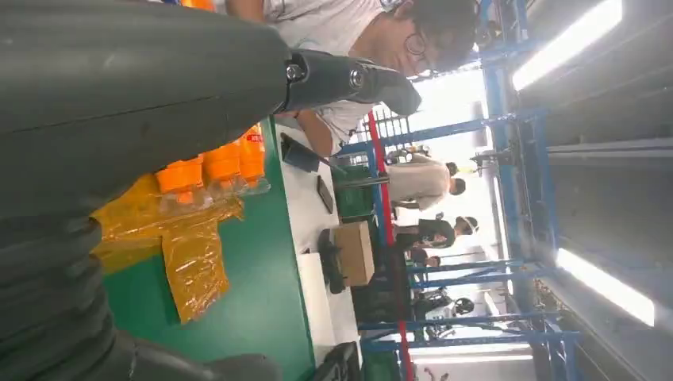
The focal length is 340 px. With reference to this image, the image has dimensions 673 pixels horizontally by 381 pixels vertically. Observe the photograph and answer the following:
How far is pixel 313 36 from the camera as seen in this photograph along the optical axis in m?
0.857

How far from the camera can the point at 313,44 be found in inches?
34.33

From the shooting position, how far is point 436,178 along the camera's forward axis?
9.100 ft

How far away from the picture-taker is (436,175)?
2772 millimetres
